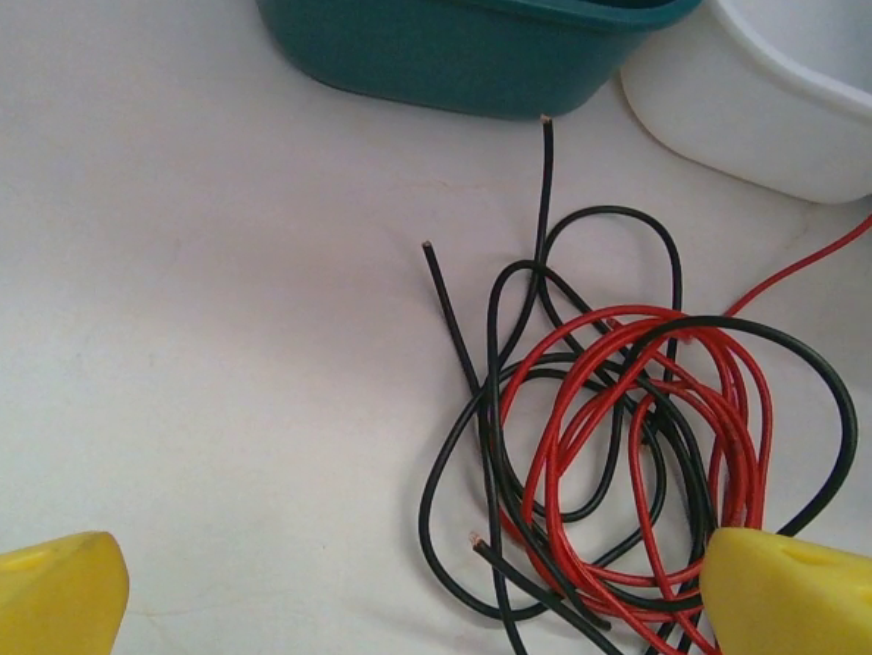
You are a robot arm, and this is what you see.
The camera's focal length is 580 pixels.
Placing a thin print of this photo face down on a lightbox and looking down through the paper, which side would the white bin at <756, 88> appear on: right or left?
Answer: left
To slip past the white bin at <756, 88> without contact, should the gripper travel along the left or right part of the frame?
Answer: left
